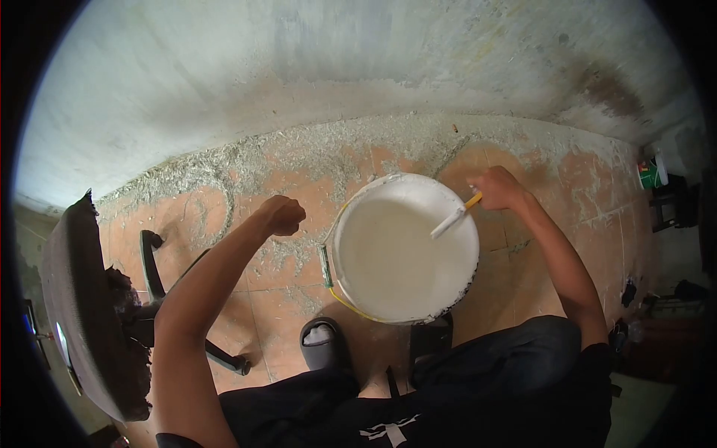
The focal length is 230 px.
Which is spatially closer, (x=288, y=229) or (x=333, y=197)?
(x=288, y=229)

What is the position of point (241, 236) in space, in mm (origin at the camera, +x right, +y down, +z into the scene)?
(-184, 24, 302)

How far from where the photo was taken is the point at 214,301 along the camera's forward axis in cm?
22.4

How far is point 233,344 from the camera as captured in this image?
52.2cm

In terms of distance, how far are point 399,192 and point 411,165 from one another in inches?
8.05

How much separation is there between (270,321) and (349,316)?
0.22 metres

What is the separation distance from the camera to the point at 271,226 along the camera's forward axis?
1.246 feet

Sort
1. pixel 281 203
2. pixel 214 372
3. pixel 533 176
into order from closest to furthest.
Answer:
pixel 281 203 → pixel 214 372 → pixel 533 176

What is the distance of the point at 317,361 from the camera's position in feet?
1.61

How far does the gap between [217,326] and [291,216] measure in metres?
0.45

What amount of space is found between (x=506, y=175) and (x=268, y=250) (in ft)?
1.96

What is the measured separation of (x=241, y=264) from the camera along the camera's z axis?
29.4 centimetres

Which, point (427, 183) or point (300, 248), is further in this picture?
point (300, 248)

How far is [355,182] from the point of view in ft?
2.08

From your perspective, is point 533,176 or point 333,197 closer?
point 333,197

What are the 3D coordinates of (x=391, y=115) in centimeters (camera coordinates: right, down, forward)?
(7.9, -33.2, 67.3)

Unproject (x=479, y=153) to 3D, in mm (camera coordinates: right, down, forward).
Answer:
(380, -224, 684)

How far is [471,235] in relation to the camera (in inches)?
17.02

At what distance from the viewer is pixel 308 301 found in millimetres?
568

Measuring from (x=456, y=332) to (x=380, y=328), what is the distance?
228 mm

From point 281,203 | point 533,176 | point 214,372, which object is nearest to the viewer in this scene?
point 281,203

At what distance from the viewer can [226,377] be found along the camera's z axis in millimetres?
495

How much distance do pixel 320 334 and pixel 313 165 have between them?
45.8cm
